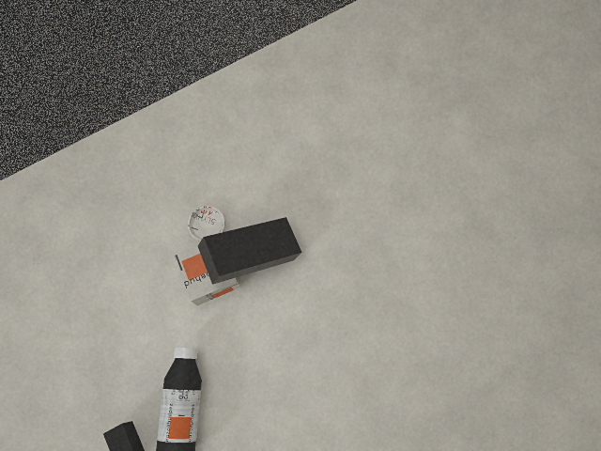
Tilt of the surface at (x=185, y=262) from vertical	90°
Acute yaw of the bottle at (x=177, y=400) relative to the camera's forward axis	6°
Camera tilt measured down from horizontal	73°
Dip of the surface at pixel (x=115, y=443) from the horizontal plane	0°
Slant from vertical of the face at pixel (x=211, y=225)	90°
